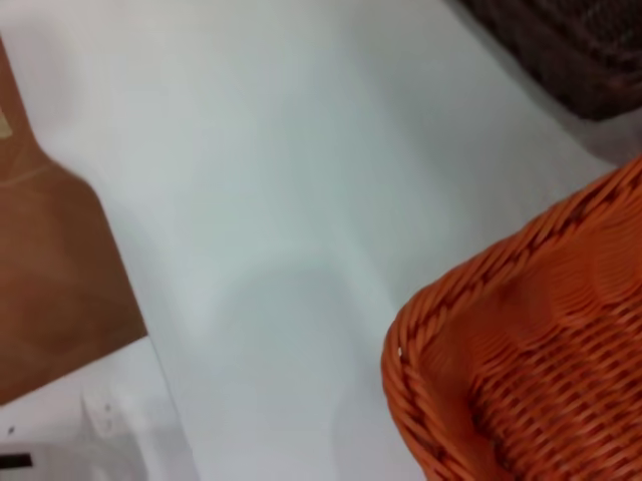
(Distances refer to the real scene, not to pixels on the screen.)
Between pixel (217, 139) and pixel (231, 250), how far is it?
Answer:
Roughly 69 mm
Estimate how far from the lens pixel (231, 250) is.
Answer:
Roughly 334 mm
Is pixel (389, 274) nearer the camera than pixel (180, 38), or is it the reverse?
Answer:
Pixel (389, 274)
